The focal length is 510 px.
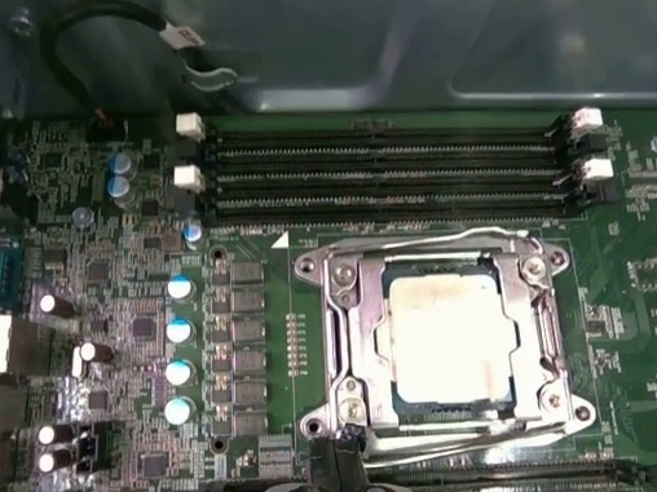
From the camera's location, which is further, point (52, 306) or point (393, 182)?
point (393, 182)

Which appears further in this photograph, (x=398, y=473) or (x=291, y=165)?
(x=291, y=165)

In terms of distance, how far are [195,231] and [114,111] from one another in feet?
0.203

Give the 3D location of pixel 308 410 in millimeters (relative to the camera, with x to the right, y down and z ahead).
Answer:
(-7, 57, 175)

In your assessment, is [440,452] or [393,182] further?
[393,182]

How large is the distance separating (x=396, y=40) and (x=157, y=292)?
0.120 meters

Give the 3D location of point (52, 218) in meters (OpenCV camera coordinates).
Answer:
(-0.103, -0.010, 0.185)

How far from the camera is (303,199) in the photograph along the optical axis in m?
0.196

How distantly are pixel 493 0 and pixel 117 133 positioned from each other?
141mm

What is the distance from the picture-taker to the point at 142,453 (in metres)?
0.166

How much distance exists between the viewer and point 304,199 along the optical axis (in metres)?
0.196

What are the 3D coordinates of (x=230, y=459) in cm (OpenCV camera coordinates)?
(-3.3, 7.2, 16.8)

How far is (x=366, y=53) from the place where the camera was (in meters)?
0.179

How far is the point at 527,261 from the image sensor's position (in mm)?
191

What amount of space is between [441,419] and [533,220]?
0.085m

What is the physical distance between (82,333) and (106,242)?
0.034m

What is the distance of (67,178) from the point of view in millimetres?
190

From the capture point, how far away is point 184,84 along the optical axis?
7.30 inches

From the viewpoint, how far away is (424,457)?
0.172m

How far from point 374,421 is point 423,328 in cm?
3.6

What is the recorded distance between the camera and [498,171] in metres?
0.205
